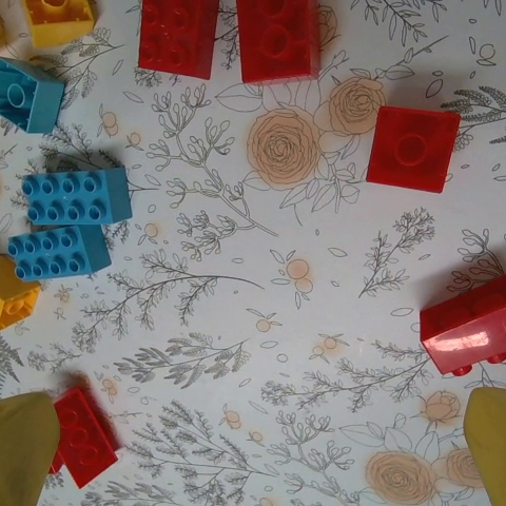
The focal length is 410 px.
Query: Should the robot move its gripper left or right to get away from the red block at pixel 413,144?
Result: Left.
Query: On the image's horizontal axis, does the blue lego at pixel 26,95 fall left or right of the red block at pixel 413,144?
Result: Left.
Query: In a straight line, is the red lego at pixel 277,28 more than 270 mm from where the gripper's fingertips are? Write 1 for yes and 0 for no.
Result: 0
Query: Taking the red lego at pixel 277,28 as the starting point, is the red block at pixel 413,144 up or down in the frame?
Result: Down.
